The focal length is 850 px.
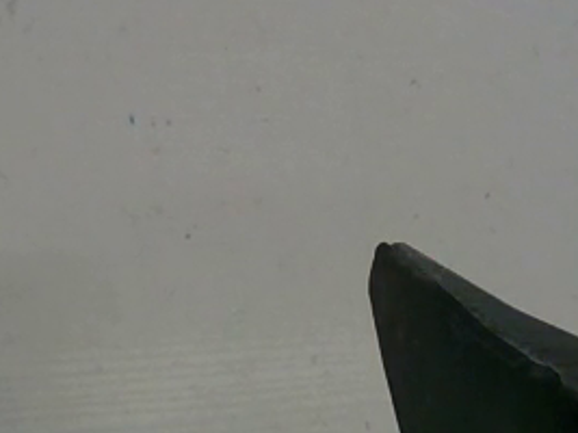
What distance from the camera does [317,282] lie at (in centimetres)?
40.4

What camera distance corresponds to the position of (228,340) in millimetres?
380

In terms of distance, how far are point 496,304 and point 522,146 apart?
368 mm

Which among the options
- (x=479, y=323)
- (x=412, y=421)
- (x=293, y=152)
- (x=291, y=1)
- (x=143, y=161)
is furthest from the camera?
(x=291, y=1)

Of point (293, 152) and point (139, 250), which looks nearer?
point (139, 250)

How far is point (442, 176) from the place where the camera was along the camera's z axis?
0.45 meters

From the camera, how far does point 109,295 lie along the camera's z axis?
1.206 ft

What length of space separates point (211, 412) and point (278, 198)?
4.16 inches

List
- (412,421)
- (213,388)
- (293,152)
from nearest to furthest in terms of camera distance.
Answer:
1. (412,421)
2. (213,388)
3. (293,152)

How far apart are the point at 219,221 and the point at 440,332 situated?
283 millimetres

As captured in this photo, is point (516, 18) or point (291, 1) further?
point (516, 18)

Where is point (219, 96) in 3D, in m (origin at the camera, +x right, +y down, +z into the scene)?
(-0.035, -0.060, 0.420)

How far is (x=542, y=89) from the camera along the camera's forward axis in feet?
1.61

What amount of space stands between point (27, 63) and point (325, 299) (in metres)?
0.18

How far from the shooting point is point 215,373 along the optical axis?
0.37 meters

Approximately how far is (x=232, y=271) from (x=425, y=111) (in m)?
0.14

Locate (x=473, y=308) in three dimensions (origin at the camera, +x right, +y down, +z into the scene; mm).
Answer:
(23, 12, 115)

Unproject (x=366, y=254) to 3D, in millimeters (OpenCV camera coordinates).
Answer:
(36, 17, 418)

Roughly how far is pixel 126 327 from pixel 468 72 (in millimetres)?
240

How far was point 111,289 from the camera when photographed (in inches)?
14.51

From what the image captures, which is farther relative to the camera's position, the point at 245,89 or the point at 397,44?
the point at 397,44

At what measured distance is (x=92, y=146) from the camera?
1.271 feet

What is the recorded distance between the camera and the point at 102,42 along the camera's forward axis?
408 millimetres
